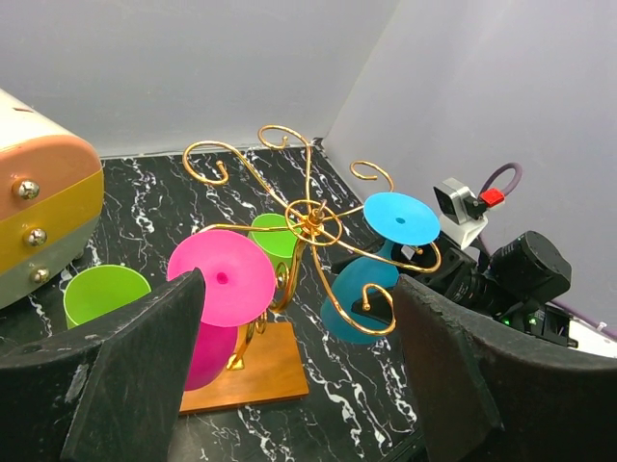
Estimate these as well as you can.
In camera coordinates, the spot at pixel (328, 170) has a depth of one hundred two centimetres.
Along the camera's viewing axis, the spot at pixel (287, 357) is fifty-eight centimetres out.
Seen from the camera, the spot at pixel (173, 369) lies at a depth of twelve centimetres.
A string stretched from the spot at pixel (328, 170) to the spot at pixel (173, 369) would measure ninety-four centimetres.
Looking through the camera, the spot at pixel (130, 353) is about nine centimetres away.
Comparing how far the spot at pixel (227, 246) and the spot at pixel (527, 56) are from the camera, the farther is the spot at pixel (527, 56).
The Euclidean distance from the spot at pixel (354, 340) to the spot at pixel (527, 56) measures sixty centimetres.
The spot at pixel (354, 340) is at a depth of forty-three centimetres.
